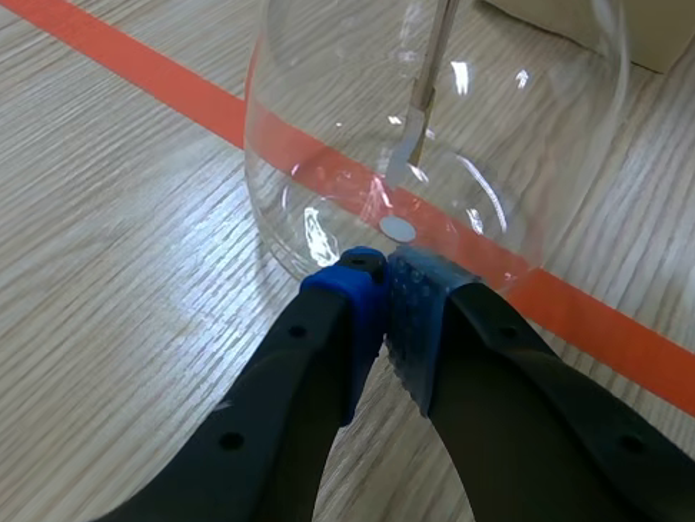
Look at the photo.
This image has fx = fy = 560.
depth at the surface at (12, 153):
7.4 inches
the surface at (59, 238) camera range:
6.8 inches
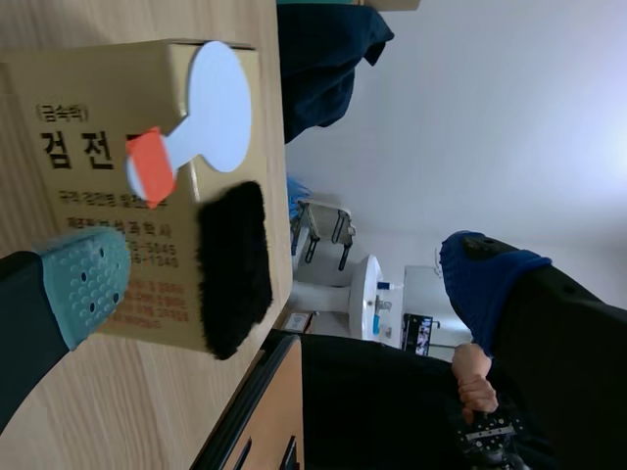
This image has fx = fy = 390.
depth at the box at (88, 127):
7.6 inches
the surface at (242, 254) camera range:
9.1 inches
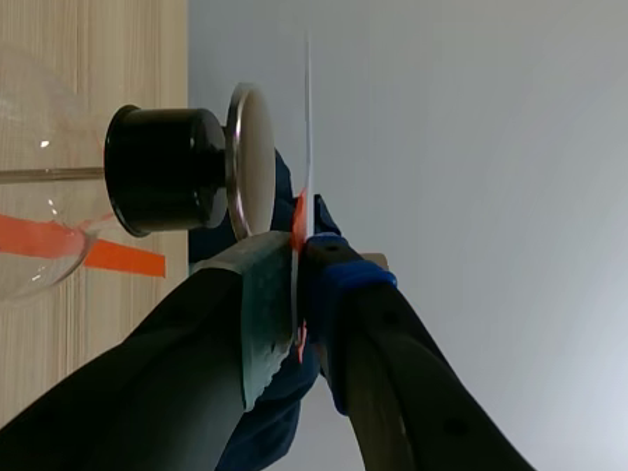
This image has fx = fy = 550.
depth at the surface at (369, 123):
39.9 inches
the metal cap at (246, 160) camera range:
6.0 inches
